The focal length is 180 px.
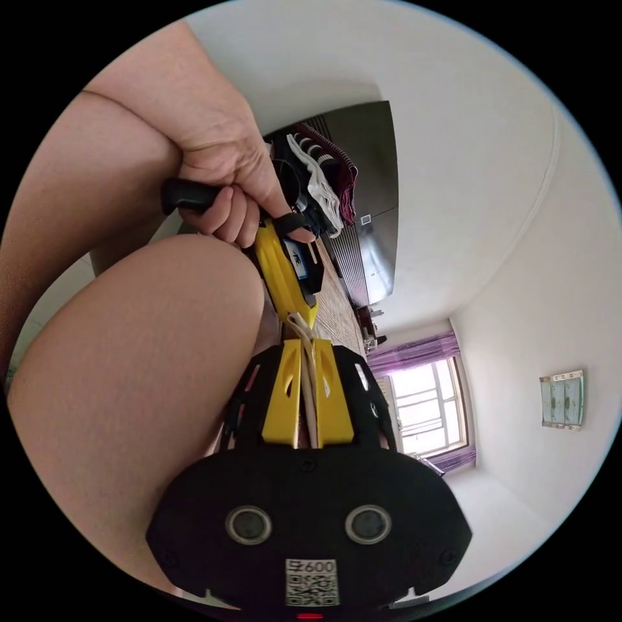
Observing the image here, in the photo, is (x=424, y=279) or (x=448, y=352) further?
(x=448, y=352)

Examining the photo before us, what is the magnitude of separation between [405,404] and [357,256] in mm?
6337

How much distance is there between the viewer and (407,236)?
2779 mm

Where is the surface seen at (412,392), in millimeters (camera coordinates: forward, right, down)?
(6315, 4195, 2857)

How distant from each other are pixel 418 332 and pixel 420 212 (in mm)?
5583

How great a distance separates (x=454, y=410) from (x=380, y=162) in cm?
785.3

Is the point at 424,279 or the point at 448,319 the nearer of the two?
the point at 424,279

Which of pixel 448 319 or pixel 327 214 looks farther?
pixel 448 319

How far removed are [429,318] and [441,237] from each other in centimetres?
417.1

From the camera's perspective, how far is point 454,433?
4711 millimetres

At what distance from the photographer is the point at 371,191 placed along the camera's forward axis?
1.841 meters

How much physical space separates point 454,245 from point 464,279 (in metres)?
1.706

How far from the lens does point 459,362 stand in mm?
5437

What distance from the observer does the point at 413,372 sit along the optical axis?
21.639ft

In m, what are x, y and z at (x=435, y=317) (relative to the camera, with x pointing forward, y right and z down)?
(6.043, 4.894, -0.114)

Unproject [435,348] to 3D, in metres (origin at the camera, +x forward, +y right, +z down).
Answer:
(6.050, 4.972, 1.089)

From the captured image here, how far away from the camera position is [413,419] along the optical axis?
5877mm

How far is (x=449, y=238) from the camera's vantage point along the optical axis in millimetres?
2715

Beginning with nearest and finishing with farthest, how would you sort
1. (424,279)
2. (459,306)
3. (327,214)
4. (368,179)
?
(327,214) → (368,179) → (424,279) → (459,306)

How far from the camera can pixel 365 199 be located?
194.7 centimetres

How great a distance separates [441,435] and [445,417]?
2.267 feet

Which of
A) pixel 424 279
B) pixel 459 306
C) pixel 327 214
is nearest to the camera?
pixel 327 214

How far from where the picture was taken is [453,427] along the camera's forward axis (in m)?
4.830
